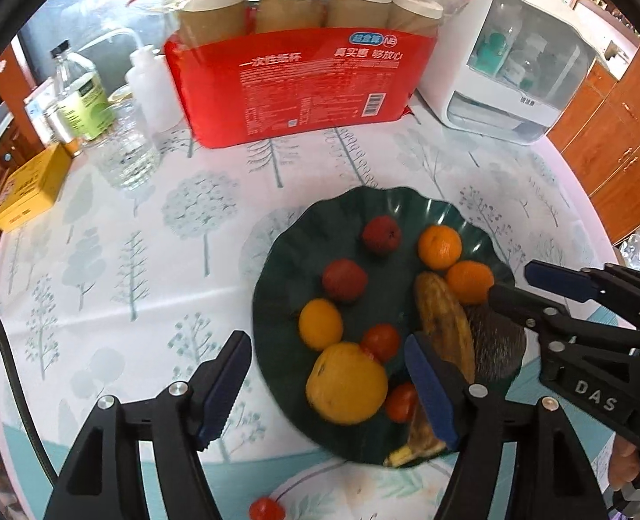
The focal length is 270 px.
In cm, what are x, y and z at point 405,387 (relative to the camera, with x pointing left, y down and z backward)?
(-6.1, 9.2, -17.2)

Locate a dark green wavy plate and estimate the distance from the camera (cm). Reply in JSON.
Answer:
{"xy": [283, 251], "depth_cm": 21.2}

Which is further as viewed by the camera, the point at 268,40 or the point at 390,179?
the point at 390,179

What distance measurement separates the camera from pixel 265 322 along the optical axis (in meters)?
0.189

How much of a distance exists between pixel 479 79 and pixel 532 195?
0.620ft

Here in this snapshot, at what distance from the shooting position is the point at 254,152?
0.940ft

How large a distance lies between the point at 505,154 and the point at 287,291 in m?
0.399

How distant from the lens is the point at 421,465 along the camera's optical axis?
167mm

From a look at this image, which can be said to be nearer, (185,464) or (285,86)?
(185,464)

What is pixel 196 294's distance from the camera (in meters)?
0.216

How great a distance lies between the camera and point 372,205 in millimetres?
240

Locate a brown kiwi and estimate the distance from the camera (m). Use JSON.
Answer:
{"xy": [496, 343], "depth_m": 0.160}

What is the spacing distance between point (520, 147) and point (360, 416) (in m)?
0.496

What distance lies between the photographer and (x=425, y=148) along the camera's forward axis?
0.311 meters

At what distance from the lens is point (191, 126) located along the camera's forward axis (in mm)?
257

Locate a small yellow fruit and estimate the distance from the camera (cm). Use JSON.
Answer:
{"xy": [320, 324], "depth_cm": 18.4}

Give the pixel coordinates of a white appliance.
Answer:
(511, 53)

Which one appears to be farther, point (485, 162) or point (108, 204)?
point (485, 162)

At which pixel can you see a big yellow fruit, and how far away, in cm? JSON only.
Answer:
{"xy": [346, 383], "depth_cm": 14.9}

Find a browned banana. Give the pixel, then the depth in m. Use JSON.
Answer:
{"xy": [445, 321], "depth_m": 0.163}

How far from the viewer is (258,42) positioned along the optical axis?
16.6 cm

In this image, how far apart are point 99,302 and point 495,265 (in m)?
0.395

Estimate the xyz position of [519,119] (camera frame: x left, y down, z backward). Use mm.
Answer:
(-324, -232, -306)
